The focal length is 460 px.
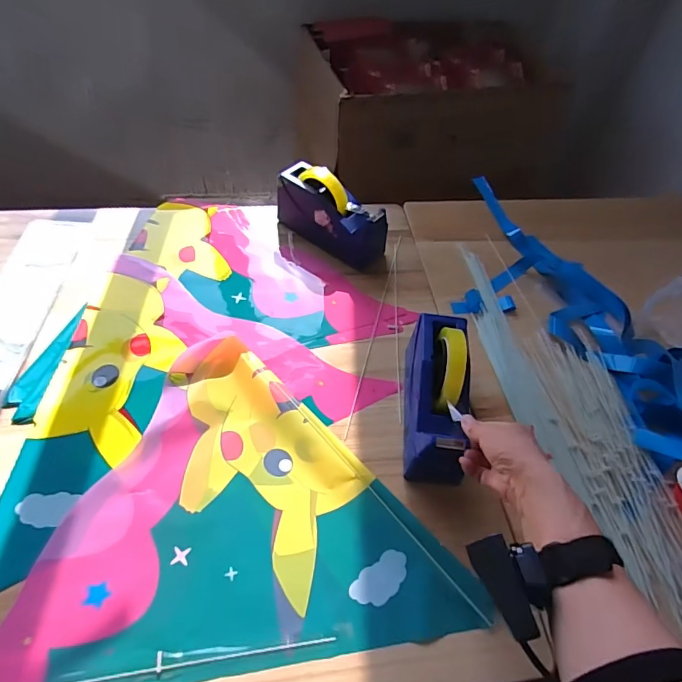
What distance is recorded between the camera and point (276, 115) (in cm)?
158.1

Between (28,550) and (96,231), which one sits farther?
(96,231)

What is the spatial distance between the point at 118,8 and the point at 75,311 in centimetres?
115.6

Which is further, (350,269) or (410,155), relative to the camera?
(410,155)

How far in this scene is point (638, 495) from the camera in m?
0.581

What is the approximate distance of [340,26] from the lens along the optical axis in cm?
119.6

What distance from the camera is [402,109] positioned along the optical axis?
101.9 cm

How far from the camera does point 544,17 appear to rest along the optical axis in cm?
143.6

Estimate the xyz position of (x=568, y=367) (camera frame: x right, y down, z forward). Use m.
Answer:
(0.342, 0.040, 0.697)

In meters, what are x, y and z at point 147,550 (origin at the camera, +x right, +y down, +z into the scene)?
(-0.213, 0.231, 0.509)

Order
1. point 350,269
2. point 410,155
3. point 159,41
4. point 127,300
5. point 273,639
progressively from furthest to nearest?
point 159,41, point 410,155, point 350,269, point 127,300, point 273,639

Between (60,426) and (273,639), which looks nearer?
(273,639)

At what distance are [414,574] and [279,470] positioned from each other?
0.196 metres

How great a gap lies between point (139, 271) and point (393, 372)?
0.442 meters

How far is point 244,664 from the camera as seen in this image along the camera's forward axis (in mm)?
460

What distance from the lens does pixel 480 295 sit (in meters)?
0.777

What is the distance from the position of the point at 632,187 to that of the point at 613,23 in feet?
1.411

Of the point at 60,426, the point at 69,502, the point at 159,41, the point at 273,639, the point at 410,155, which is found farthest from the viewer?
the point at 159,41

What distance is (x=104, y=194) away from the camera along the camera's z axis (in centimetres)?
159.5

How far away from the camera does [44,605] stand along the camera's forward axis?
473 mm

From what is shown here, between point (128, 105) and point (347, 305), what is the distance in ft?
4.055

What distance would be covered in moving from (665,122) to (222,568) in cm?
144.7

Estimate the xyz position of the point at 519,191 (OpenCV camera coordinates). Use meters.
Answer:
(0.541, -0.455, 1.408)
